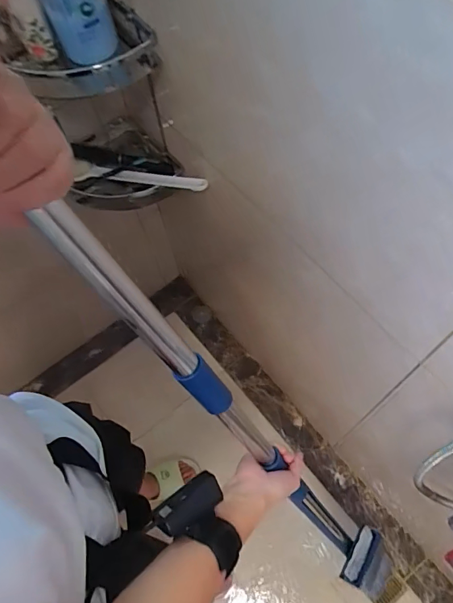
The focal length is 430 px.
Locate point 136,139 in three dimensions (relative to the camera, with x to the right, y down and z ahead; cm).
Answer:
(-17.6, -31.0, 91.2)

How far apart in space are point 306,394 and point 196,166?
0.679m

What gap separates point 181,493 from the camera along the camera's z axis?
0.406 m

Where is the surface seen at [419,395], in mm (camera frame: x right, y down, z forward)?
(297, 151, 639)

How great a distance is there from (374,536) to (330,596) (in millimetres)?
334

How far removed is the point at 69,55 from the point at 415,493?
3.996 ft

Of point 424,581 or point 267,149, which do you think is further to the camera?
point 424,581

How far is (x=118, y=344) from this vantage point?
4.408 ft

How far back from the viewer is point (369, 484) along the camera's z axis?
3.801 feet

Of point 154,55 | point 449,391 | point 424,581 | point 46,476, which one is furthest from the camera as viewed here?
point 424,581

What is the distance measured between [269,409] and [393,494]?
0.413m

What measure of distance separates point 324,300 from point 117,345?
795 mm

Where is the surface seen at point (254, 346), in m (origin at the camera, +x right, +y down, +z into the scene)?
(0.090, 0.158, 1.340)

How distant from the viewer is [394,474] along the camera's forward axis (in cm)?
112.8

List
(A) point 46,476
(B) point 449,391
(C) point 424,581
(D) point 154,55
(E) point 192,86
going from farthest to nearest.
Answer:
(C) point 424,581
(E) point 192,86
(D) point 154,55
(B) point 449,391
(A) point 46,476

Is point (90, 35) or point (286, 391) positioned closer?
point (90, 35)

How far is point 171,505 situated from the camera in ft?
1.302

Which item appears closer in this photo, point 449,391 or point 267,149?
point 449,391

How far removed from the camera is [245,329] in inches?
53.12

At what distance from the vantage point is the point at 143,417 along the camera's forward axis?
1.256 metres

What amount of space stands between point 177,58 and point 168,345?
0.510 meters

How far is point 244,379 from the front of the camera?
1302mm

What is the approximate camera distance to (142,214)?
1.052 metres
